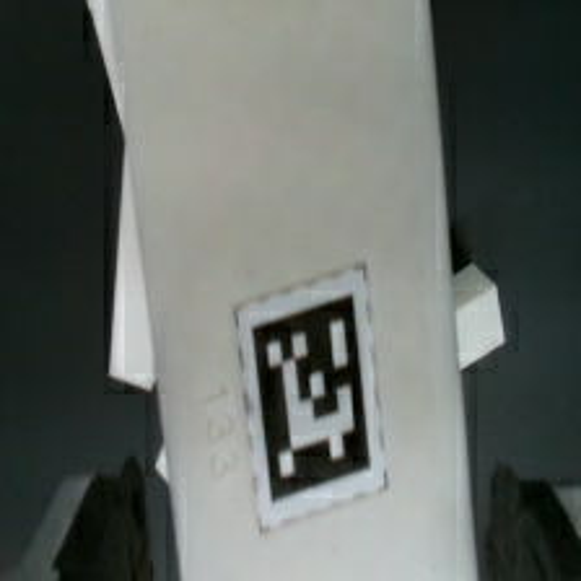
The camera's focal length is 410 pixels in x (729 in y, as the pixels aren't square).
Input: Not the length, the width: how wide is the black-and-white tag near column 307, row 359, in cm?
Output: ~2.5 centimetres.
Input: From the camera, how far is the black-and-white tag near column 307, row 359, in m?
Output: ~0.080 metres.
